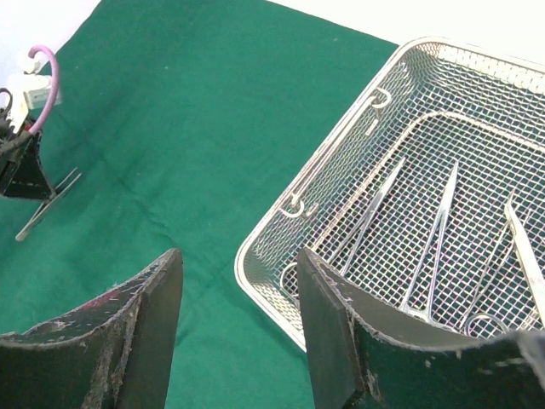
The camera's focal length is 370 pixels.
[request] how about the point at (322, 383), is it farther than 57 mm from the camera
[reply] yep
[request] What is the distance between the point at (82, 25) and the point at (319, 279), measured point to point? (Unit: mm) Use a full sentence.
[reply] The distance from the point at (82, 25) to the point at (319, 279) is 749 mm.
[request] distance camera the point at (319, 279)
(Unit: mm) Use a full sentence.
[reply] The camera's distance to the point at (319, 279) comes out to 110 mm.
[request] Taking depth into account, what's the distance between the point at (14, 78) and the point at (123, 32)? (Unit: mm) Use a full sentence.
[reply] The vector from the point at (14, 78) to the point at (123, 32) has a length of 241 mm.
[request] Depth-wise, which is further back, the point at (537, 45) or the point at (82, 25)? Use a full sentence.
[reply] Of the point at (537, 45) and the point at (82, 25), the more distant from the viewpoint is the point at (82, 25).
